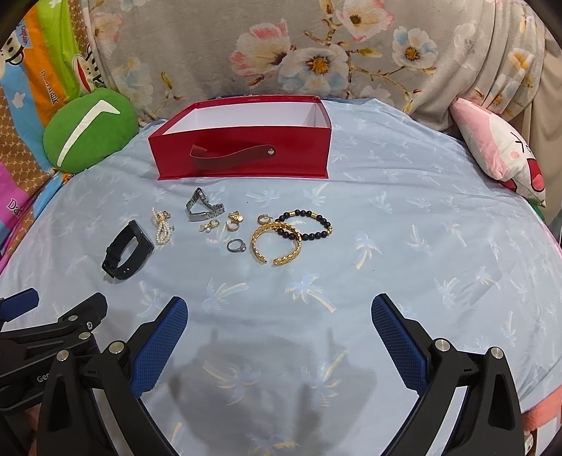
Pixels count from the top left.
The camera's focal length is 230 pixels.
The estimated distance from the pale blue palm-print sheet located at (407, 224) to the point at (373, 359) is eight inches.
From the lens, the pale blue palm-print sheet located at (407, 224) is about twelve inches away.
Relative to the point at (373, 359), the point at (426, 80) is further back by thirteen inches.
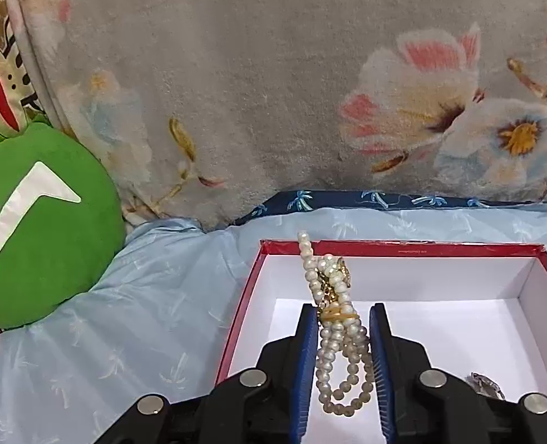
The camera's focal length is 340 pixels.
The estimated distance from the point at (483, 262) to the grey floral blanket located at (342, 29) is twelve inches.
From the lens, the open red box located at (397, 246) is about fourteen inches away.
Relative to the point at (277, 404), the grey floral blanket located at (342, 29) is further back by ten inches.
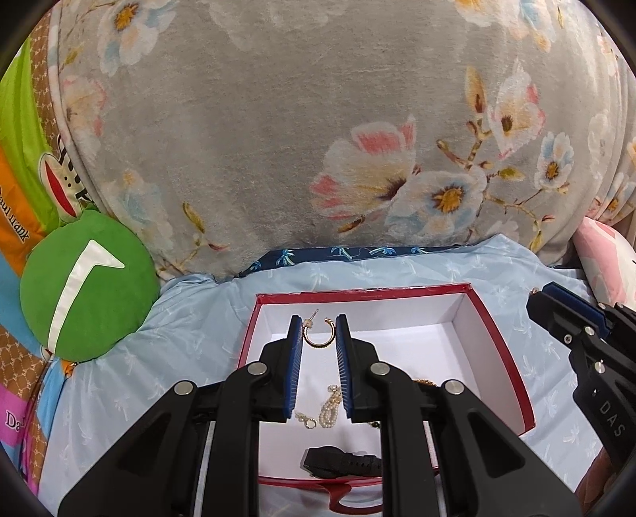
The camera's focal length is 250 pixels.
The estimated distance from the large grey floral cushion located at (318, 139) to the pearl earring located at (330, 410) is fifteen inches.
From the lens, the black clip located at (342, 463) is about eight inches away.
